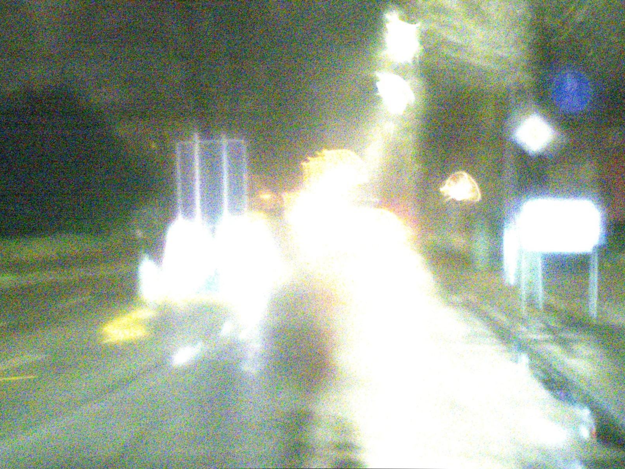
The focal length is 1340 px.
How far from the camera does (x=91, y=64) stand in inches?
1681

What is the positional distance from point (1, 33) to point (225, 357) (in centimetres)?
3269

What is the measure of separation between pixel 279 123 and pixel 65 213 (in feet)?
108

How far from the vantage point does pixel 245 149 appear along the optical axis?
25238 millimetres

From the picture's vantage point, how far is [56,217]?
56.3 meters

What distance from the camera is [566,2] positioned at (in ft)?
61.8

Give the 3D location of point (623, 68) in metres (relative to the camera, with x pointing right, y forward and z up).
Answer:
(4.38, 18.81, 2.32)

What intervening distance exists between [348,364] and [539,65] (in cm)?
634

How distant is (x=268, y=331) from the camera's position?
2504 cm

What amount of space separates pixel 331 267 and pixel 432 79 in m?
6.85

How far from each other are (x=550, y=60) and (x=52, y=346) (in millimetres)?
8104

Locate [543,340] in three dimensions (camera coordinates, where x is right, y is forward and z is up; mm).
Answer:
(2774, 16021, -1262)

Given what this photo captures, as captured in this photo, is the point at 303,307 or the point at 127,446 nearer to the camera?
the point at 127,446

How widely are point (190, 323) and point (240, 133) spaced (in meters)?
3.69

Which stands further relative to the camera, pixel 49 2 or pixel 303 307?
pixel 49 2

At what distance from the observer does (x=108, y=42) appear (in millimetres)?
42431

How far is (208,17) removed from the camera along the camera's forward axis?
43.7m

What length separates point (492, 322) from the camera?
18.9 meters

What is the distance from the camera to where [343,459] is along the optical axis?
8.76 m

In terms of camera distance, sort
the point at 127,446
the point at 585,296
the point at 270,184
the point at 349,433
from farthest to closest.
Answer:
1. the point at 270,184
2. the point at 585,296
3. the point at 349,433
4. the point at 127,446

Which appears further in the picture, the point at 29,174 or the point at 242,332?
the point at 29,174

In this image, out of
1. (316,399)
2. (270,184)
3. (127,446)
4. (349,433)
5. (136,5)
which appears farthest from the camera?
(136,5)

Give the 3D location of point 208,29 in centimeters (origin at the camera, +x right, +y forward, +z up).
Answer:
(-344, 4404, 669)
